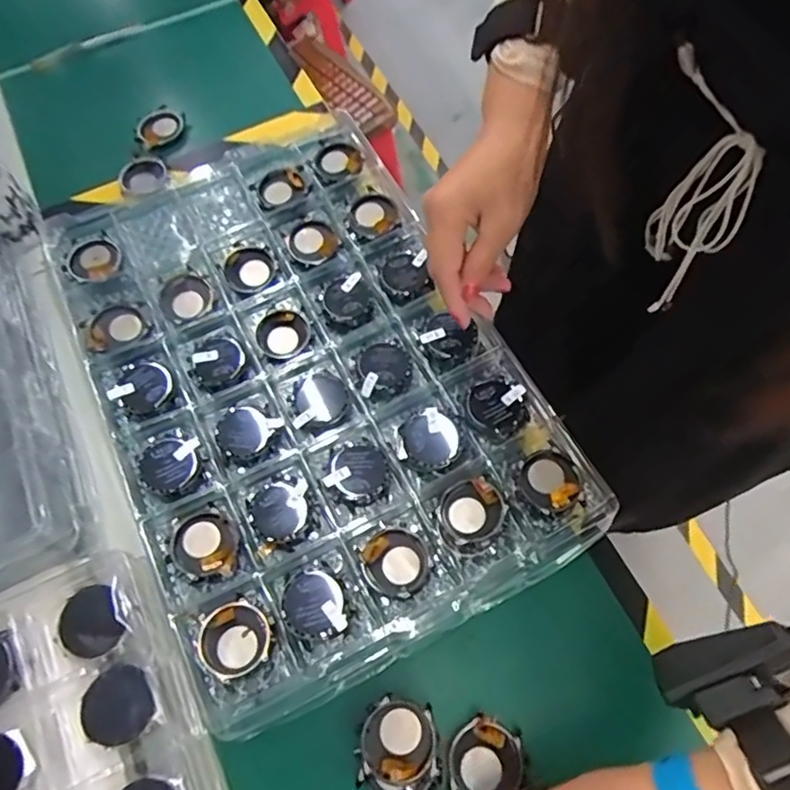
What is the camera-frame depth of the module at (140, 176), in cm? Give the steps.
Opposite edges: (118, 177), (169, 177)
Actual span parallel to the image plane ≈ 4.9 cm
Span in the image = 169 - 118 = 51 px
Focal length ≈ 590 px
Depth = focal length * actual span / span in the image = 590 * 4.9 / 51 = 56.7 cm
